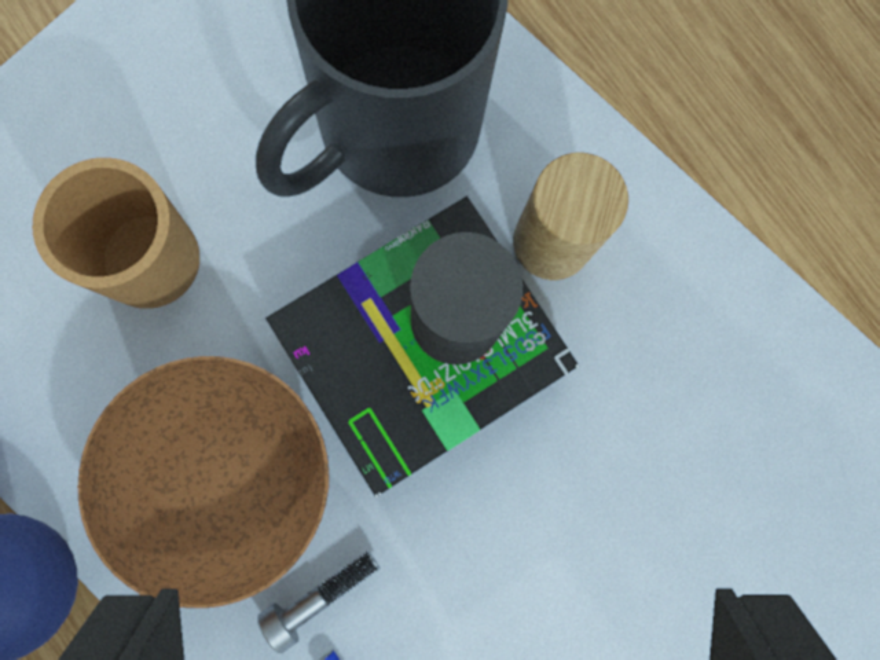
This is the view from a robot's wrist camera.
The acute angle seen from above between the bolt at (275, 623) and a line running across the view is 35°.
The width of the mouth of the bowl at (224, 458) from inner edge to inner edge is 94 millimeters.
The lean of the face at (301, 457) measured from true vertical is 39°.
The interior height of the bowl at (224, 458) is 38 millimeters.
